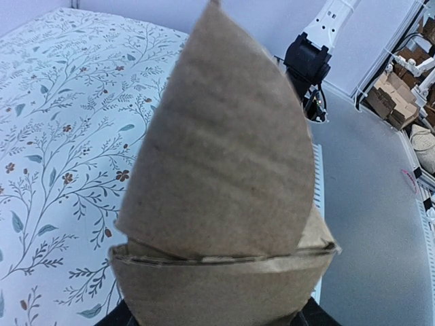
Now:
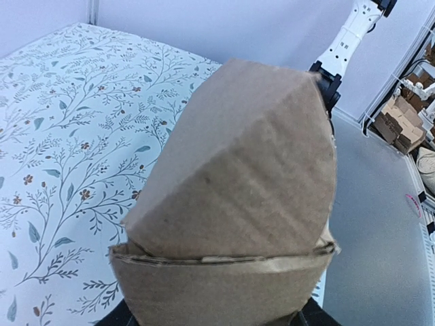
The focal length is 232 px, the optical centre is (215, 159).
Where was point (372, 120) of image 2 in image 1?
[365, 95]
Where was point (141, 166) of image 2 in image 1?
[125, 145]
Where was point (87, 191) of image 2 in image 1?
[69, 175]
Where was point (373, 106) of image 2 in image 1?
[365, 81]
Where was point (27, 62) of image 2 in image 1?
[8, 50]
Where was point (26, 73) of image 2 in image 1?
[7, 61]
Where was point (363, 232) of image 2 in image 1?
[359, 208]
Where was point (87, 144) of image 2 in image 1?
[69, 126]
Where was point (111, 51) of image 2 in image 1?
[93, 33]
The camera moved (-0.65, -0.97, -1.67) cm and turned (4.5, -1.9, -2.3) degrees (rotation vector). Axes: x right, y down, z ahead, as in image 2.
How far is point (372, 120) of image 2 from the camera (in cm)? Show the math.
Match in image 1: (365, 95)
Lens distortion: too large to triangulate
Estimated depth: about 61.3 cm
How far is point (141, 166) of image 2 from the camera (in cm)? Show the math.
Match in image 1: (125, 145)
Lens distortion: too large to triangulate
Estimated depth: about 32.8 cm
